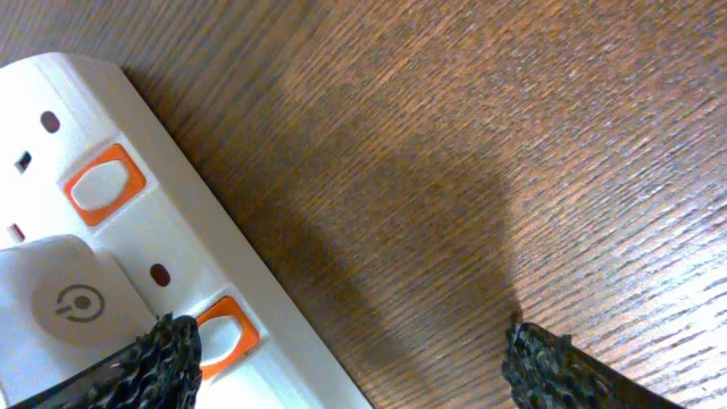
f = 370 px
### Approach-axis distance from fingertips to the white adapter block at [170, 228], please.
1.9cm

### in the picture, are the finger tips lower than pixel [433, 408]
No

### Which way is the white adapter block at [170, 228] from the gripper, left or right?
Left

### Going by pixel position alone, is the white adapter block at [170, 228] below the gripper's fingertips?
No

